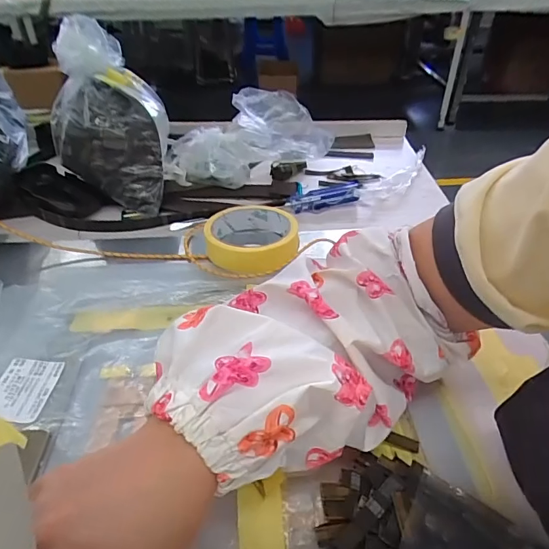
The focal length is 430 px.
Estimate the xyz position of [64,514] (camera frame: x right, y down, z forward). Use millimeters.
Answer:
(-85, 97, 174)

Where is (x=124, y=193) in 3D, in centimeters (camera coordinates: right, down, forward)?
(-17.0, -9.2, 48.7)

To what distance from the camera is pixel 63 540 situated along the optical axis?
0.17 m

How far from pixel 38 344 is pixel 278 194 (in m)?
0.31

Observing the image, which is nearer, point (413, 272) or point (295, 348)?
point (295, 348)

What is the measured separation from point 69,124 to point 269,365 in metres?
0.39

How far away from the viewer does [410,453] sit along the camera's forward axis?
27.0 centimetres

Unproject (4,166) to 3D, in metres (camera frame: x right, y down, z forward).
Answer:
(-0.298, -0.119, 0.472)

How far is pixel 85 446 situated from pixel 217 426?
0.13 meters

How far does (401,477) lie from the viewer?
24.1 cm

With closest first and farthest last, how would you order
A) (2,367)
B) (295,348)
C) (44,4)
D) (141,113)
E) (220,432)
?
(220,432) < (295,348) < (2,367) < (141,113) < (44,4)

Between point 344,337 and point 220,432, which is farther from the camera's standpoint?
point 344,337

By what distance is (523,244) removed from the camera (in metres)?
0.22

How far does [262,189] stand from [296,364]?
36.9cm

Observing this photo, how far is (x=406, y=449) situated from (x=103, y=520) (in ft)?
0.60

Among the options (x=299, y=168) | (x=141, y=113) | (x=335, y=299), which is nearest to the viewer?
(x=335, y=299)

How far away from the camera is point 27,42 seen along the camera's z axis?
7.047 feet

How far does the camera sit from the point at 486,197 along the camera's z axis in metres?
0.25

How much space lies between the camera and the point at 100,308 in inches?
14.56

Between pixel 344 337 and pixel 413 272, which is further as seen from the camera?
pixel 413 272

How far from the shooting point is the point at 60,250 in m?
0.43

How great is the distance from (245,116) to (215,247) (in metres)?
0.23

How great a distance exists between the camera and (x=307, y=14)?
252.4 centimetres
